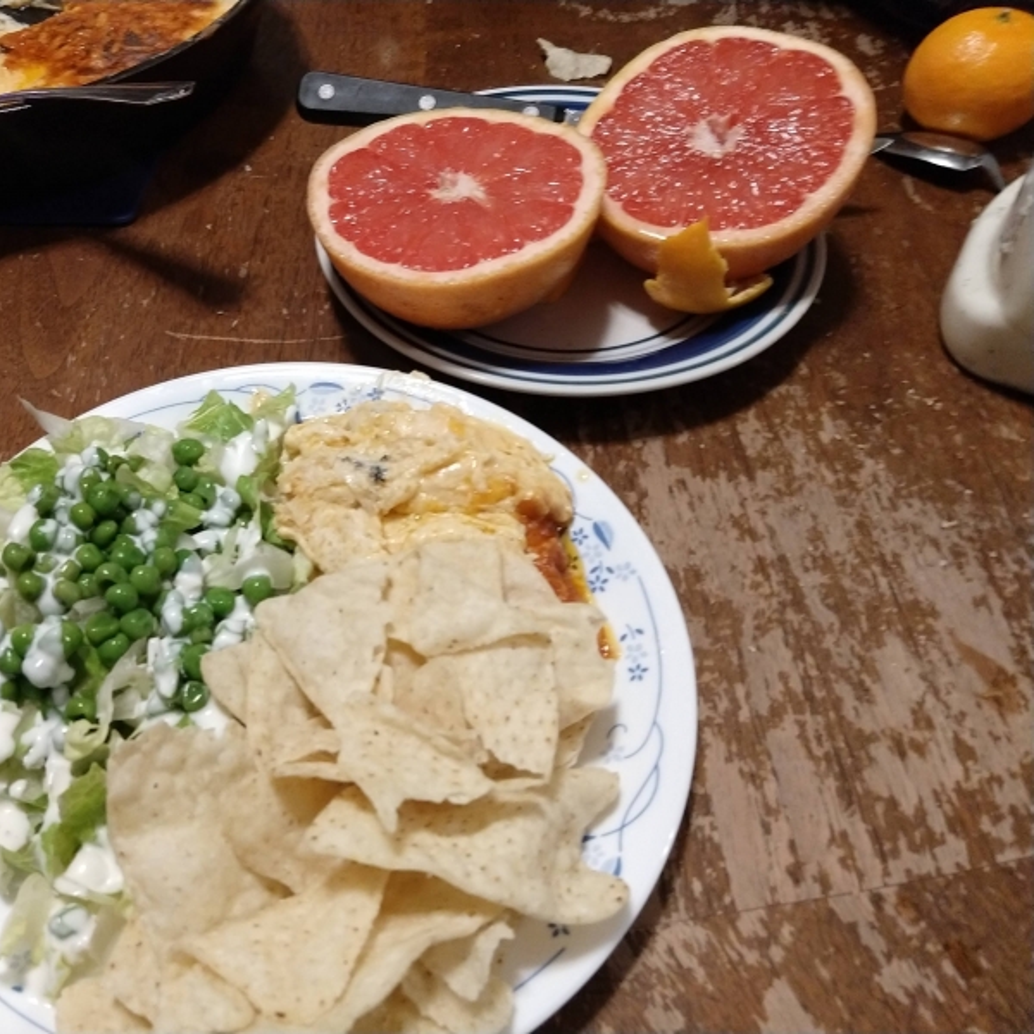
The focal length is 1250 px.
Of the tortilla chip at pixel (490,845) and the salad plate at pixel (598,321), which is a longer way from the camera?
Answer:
the salad plate
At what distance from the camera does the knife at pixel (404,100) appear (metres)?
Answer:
around 0.507 m
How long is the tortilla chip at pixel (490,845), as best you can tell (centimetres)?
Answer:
around 8.0 cm
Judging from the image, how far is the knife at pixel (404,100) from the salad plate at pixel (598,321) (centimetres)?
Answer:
around 13.0 cm
